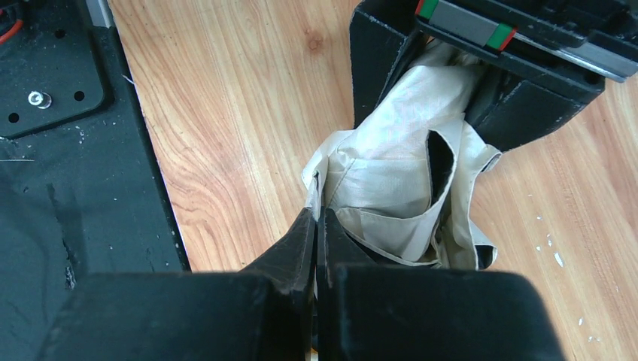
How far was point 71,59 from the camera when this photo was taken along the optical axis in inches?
7.64

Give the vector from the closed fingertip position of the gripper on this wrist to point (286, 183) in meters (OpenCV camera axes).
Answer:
(-0.012, -0.015, 0.047)

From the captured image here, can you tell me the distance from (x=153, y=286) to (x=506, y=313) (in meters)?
0.036

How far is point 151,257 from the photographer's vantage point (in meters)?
0.193

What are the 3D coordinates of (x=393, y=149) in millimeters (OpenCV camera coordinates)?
(31, -12, 127)

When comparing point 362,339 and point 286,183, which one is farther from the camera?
point 286,183

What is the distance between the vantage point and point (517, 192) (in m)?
0.195

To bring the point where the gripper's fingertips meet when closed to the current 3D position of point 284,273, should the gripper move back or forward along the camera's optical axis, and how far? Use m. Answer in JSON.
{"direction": "back", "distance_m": 0.072}

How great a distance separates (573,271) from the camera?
0.191 meters

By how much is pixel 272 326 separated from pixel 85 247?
20.1cm

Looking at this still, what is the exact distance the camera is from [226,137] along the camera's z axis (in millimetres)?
199

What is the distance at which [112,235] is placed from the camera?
0.193m

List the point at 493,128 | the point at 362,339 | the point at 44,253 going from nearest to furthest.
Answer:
the point at 362,339, the point at 493,128, the point at 44,253

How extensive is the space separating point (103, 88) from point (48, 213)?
82mm

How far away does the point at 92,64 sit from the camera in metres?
0.194

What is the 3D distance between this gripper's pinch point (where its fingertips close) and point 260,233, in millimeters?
55

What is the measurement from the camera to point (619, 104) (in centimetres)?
19.7

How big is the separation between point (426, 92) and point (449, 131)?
0.017 meters

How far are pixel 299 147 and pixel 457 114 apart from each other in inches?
3.82

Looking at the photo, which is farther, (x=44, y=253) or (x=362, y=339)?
(x=44, y=253)

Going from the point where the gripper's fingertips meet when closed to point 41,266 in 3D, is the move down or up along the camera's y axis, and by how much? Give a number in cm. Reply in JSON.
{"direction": "down", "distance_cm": 3.4}

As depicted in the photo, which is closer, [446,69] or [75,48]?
[446,69]

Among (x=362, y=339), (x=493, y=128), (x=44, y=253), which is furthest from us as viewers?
(x=44, y=253)

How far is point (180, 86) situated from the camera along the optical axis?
7.90 inches

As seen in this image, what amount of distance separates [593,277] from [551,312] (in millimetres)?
33

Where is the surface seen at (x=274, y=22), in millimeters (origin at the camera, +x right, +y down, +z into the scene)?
(-26, -99, 202)

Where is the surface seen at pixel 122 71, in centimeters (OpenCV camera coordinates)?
(-12.1, -6.8, 20.1)
